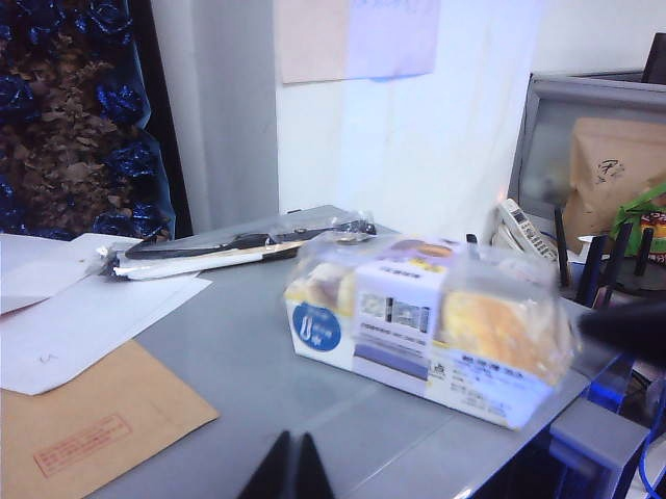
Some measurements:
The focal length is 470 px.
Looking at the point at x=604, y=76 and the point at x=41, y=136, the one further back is the point at x=604, y=76.
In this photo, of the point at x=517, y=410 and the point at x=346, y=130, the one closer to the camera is the point at x=517, y=410.
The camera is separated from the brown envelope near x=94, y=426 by twenty-one centimetres.
